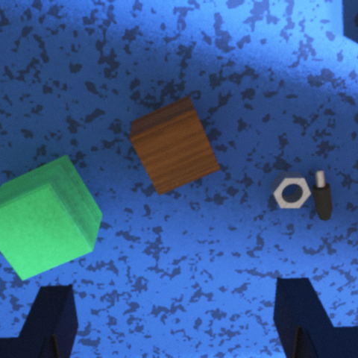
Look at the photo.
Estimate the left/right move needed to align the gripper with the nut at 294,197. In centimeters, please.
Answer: I'd say 7.4 centimeters right.
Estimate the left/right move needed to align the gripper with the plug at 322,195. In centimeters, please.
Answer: I'd say 8.9 centimeters right.
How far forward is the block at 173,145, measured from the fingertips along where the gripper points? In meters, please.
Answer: 0.072 meters or so.
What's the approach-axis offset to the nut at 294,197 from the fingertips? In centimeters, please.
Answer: Estimated 10.1 centimeters.
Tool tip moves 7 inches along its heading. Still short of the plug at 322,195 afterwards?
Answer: no
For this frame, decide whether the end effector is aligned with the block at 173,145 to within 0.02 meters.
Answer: no
